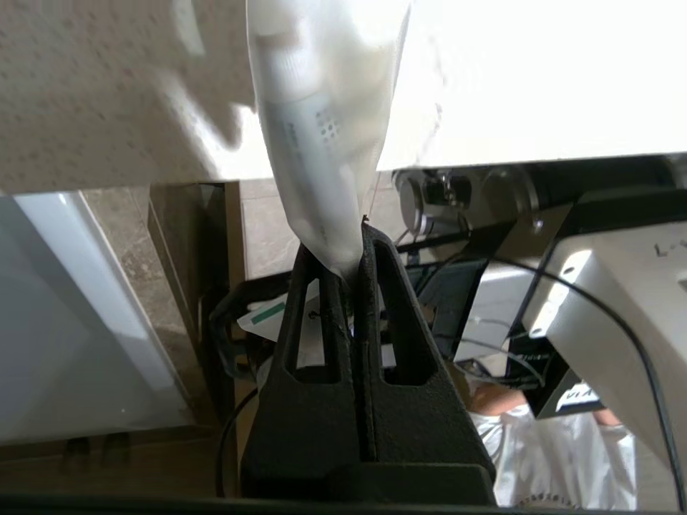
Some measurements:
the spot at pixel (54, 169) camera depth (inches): 8
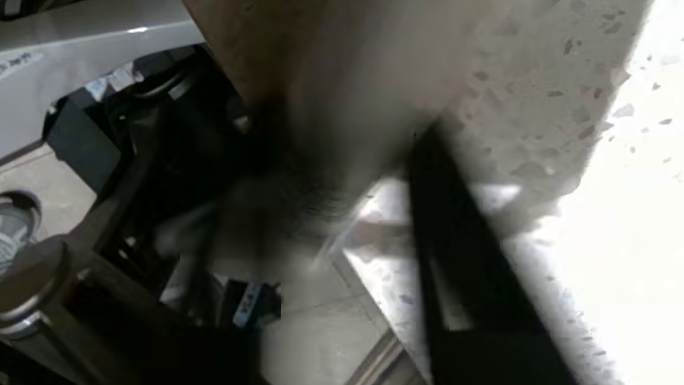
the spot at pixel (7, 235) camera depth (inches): 53
